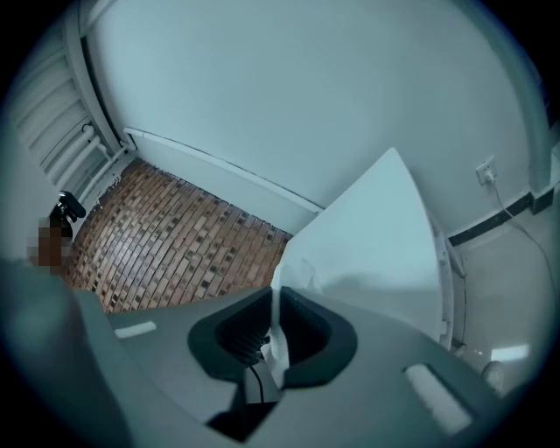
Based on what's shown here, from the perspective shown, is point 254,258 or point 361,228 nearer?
point 361,228

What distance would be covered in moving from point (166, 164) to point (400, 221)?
140.6cm

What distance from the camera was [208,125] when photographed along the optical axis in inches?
18.69

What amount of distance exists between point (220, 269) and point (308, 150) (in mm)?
828

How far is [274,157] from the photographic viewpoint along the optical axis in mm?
515

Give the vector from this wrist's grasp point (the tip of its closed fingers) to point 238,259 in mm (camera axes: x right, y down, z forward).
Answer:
(-259, 195, 751)

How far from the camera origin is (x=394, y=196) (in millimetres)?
210

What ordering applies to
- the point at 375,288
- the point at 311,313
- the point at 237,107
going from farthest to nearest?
1. the point at 237,107
2. the point at 375,288
3. the point at 311,313

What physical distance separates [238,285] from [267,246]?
1.100 feet

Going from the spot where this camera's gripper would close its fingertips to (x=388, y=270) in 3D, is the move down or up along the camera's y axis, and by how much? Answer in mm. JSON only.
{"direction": "down", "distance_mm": 20}

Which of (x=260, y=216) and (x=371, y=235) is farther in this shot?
(x=260, y=216)

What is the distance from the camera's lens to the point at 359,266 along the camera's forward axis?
0.748 feet

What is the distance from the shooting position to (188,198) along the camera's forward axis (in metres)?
0.923

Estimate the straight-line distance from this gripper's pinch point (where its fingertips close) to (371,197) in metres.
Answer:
0.318

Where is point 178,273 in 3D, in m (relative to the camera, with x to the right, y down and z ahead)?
(-0.642, 0.328, 0.705)

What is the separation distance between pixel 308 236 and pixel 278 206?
0.910ft

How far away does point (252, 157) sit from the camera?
0.554m

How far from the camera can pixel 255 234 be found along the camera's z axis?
0.962 meters

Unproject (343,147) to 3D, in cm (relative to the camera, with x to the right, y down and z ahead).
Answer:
(21.6, -24.8, 37.5)

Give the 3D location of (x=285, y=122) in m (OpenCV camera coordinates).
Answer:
(0.027, -0.335, 0.382)

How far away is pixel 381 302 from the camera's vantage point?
145 millimetres

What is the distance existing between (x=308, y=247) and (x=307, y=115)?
0.479 m

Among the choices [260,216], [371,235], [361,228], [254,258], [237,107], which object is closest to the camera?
[371,235]

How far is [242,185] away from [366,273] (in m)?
0.716

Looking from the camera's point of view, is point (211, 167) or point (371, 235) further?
point (211, 167)

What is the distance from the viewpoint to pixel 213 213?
93.4cm

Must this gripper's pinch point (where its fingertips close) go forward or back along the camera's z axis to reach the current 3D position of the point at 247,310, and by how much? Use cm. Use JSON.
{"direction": "back", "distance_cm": 3.5}
